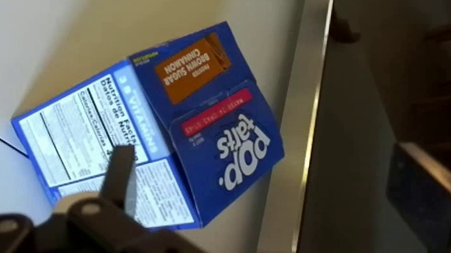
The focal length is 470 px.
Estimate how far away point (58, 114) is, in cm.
28.9
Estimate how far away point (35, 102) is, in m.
0.345
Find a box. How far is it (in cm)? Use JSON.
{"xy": [175, 103], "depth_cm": 24.7}
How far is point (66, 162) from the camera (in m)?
0.300
